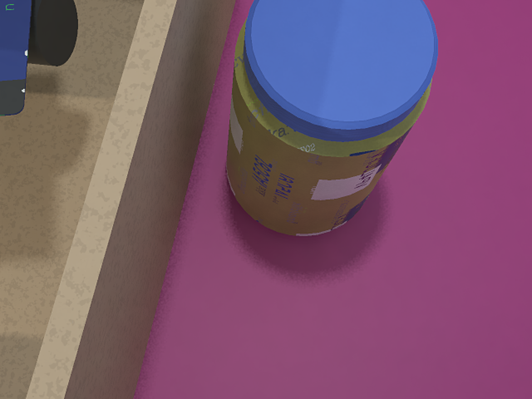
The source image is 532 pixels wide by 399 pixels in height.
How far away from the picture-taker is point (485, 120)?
0.416 metres

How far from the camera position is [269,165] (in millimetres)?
311

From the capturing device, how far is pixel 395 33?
0.908 ft

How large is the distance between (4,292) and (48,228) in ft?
0.114

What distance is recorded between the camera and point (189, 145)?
0.356 metres

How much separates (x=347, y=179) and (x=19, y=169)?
167mm

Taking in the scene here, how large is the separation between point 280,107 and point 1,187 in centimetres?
17.4

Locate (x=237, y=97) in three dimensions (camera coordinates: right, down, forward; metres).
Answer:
(-0.010, -0.037, 0.298)

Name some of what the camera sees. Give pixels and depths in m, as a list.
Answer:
- jar [323,105]: 0.267 m

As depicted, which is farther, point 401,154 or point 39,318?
point 401,154

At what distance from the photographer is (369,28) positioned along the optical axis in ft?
0.908

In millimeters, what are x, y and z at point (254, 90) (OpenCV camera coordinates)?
(-4, -37, 279)

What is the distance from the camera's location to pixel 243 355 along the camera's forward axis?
0.372m

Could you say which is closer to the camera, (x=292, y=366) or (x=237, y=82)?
(x=237, y=82)

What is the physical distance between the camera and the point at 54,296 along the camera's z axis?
37.0 centimetres

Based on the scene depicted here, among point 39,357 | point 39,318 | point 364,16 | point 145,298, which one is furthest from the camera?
point 39,318

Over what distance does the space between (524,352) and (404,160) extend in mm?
107

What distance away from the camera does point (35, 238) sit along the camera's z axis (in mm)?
378
